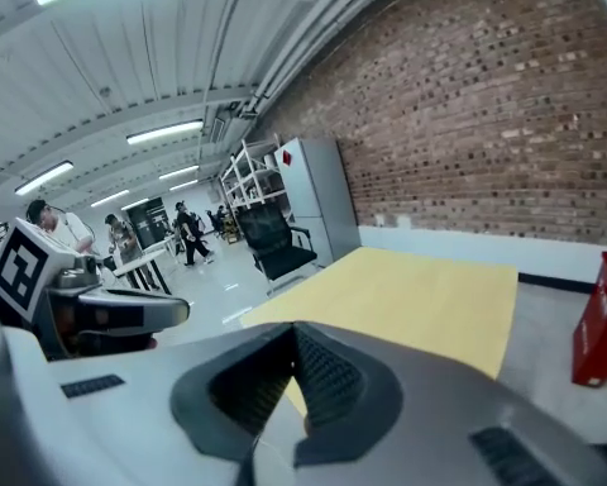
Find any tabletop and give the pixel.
(421,296)
